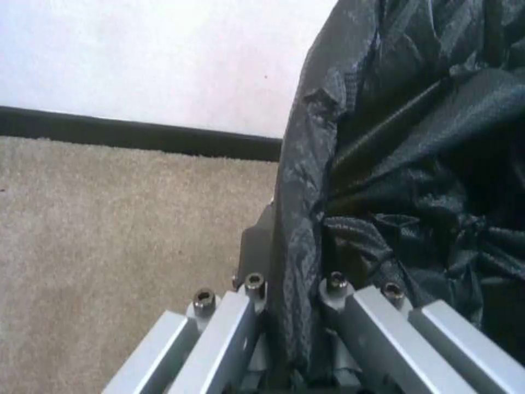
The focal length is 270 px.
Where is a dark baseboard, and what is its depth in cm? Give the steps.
Location: (19, 122)
Edges: (138, 148), (140, 122)
Span in the image = √((140 - 138)² + (148 - 122)²) = 26 px
Real span ≈ 5.3 cm
Distance = focal length × real span / span in the image = 270 × 5.3 / 26 = 55.0 cm
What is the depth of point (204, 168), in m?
0.61
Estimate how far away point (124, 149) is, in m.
0.59
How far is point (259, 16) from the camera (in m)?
0.44
